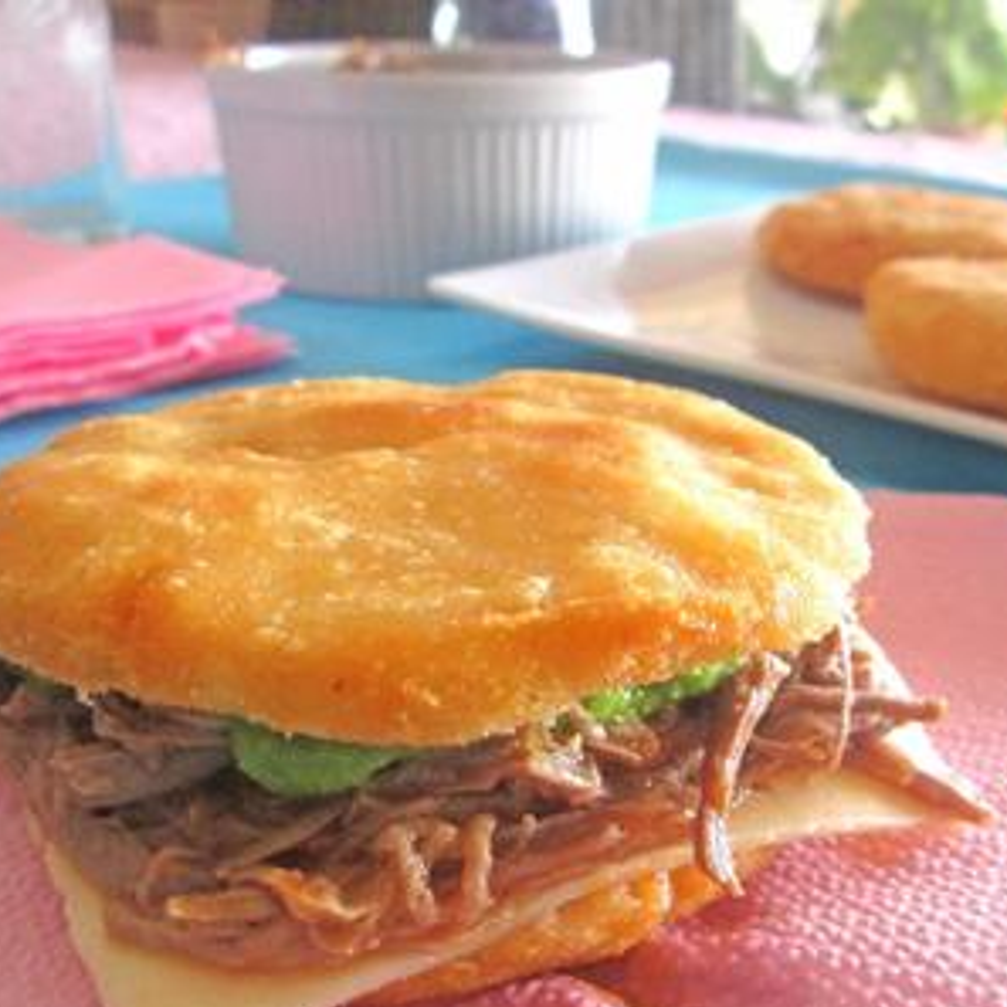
(1) What distance separates the arepa sandwich from the camera?
A: 12 cm
B: 24 cm
C: 100 cm
D: 49 cm
Solution: B: 24 cm
(2) Tell me the actual length of the white ramekin.
A: 5 cm
B: 2 cm
C: 19 cm
D: 10 cm
Solution: D: 10 cm
(3) Estimate depth: the white ramekin.
A: 19 cm
B: 11 cm
C: 52 cm
D: 31 cm
Solution: C: 52 cm
